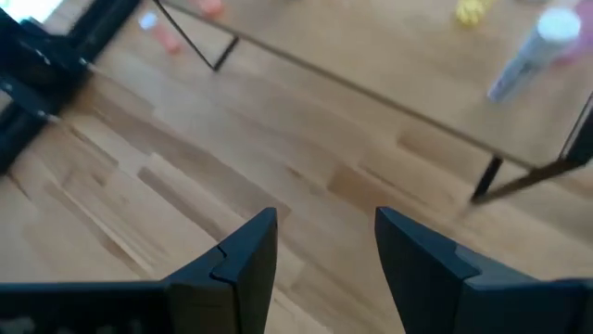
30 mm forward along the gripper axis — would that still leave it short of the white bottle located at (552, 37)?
yes
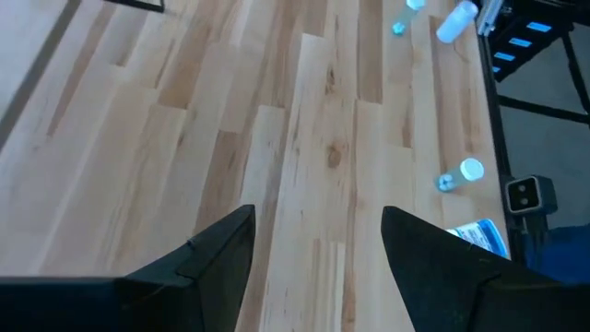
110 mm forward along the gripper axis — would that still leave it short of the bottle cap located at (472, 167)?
yes
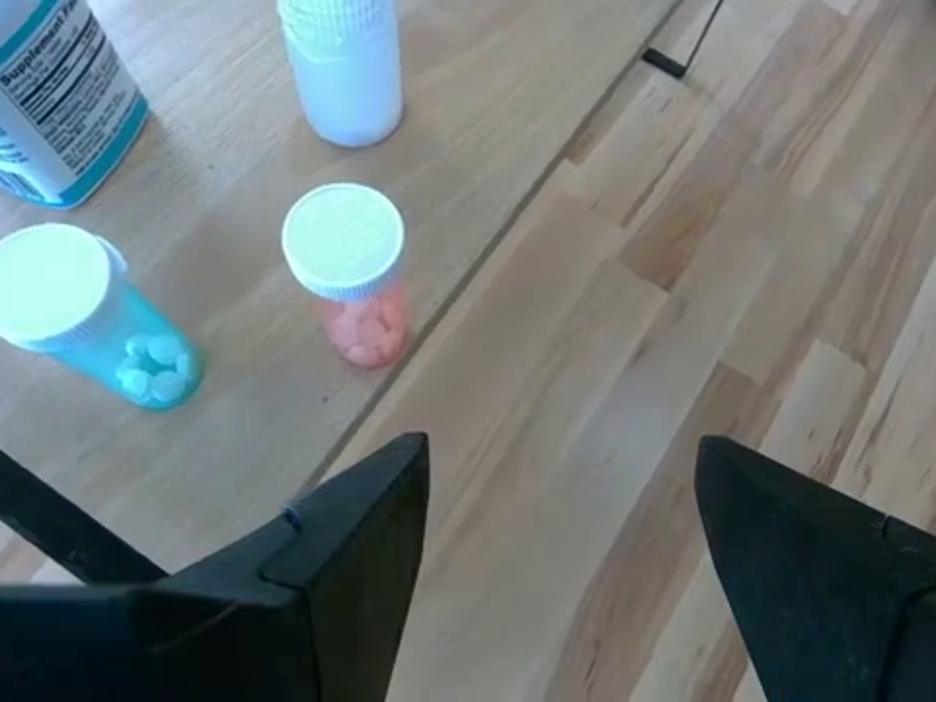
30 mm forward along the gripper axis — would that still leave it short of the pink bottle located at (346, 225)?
yes
